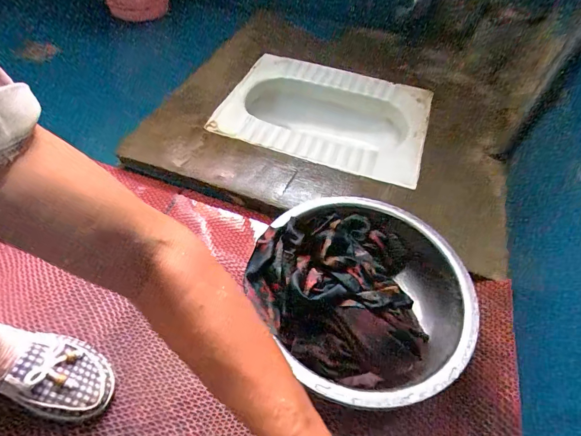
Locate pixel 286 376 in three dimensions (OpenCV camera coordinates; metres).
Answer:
(-0.003, 0.119, 0.260)

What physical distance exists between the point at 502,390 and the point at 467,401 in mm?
49

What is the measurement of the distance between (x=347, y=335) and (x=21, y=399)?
41.6 cm

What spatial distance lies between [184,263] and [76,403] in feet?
1.08

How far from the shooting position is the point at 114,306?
554 millimetres

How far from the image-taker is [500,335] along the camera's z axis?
0.54 metres

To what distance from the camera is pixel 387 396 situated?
0.41 metres

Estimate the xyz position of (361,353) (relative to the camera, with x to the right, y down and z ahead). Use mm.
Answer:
(90, 172, 441)

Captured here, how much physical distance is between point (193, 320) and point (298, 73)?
85.0 centimetres

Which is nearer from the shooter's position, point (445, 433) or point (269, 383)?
point (269, 383)

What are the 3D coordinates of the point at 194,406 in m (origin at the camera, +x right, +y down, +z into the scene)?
(-0.133, 0.260, 0.479)

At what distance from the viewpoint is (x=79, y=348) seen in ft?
1.59

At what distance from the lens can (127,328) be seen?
54.0 centimetres

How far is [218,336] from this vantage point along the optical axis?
25.1cm

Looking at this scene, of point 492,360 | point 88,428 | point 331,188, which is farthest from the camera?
point 331,188

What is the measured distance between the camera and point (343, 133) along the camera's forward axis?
3.056ft

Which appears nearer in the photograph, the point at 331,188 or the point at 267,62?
the point at 331,188

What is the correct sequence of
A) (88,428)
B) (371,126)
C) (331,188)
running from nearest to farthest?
(88,428), (331,188), (371,126)

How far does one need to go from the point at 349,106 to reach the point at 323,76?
0.11 m

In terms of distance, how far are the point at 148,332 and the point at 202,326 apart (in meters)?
0.34

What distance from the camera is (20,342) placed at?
0.45 m

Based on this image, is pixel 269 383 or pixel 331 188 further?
pixel 331 188

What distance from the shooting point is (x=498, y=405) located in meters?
0.48
